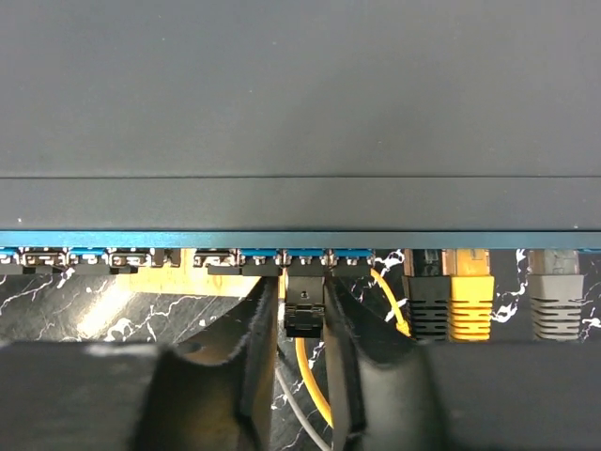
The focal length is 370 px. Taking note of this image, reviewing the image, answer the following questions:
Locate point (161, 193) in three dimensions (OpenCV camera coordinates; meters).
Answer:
(-0.042, -0.011, 0.109)

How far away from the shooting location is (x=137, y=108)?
112 millimetres

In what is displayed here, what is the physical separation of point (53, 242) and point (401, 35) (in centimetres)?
12.2

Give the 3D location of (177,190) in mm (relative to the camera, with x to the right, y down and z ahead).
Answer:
(-37, -12, 109)

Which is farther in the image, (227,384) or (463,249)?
(463,249)

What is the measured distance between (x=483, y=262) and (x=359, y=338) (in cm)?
5.8

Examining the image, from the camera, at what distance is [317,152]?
109 mm

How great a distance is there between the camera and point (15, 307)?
0.417 metres

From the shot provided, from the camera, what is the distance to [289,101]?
0.111 m

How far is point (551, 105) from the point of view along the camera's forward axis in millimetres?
109

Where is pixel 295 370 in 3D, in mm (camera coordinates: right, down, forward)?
(-10, 159, 415)

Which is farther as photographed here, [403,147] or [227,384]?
[403,147]

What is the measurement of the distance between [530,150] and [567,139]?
0.039 ft

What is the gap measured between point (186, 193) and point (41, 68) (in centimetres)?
6.2

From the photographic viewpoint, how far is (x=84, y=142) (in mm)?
111

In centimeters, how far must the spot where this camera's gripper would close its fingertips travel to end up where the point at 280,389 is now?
30.9

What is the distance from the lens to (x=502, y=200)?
106 millimetres

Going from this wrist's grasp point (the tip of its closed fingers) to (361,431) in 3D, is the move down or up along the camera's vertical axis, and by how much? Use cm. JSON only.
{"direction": "down", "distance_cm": 2.5}

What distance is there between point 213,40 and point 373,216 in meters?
0.073

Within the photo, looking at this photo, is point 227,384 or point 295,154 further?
point 295,154

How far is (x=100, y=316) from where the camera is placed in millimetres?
417

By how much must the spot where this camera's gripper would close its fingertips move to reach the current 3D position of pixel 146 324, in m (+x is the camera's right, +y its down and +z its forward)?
(-0.178, 0.089, 0.268)

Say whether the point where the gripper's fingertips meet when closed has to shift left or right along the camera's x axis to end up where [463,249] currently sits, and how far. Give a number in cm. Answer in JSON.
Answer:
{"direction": "right", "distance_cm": 5.2}

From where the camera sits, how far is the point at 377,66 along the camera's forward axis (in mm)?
111

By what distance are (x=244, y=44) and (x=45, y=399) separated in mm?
109
